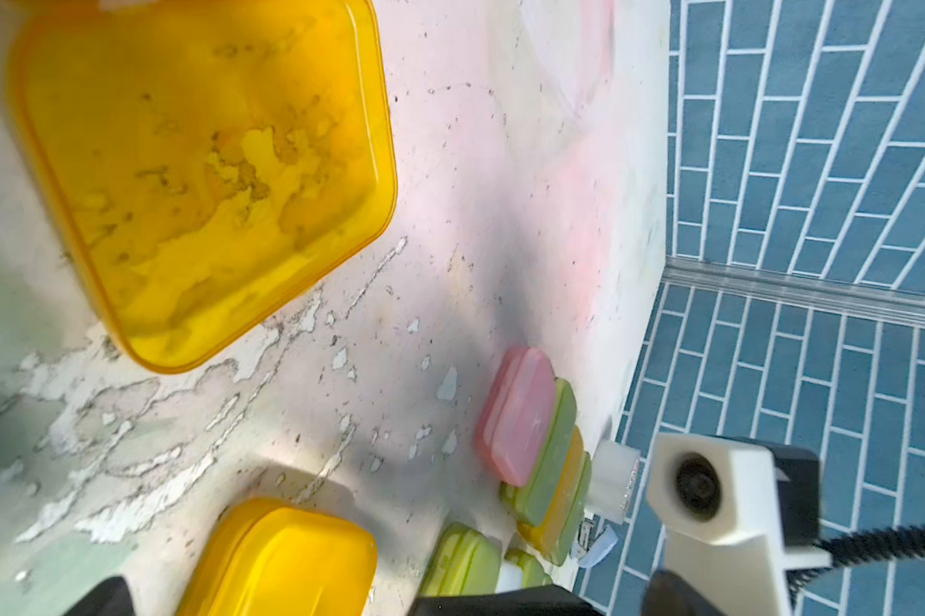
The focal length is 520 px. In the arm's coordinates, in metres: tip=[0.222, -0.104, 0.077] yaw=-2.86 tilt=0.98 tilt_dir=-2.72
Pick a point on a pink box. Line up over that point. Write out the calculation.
Pink box: at (517, 415)
Where the gripper would land: (165, 445)
Gap right in the picture ≈ 0.201 m
Gap up in the picture ≈ -0.092 m (as if seen from straight overhead; perspective puts the point's pixel above the landing spot)
Picture right, in the arm's axes = (cos(yaw), sin(yaw)) = (cos(-2.86), sin(-2.86)) = (-0.961, -0.278)
Picture up, in the arm's axes = (-sin(yaw), cos(yaw)) = (0.278, -0.961)
Move = gap right × picture right + gap up × picture up = 0.201 × (-0.961, -0.278) + (-0.092) × (0.278, -0.961) = (-0.219, 0.033) m
New position = tip + move = (0.222, -0.104) + (-0.219, 0.033) = (0.003, -0.071) m
Length of the move = √((-0.219)² + 0.033²) = 0.221 m
Lined up before the move (within 0.02 m)? 0.221 ≥ 0.02, so no
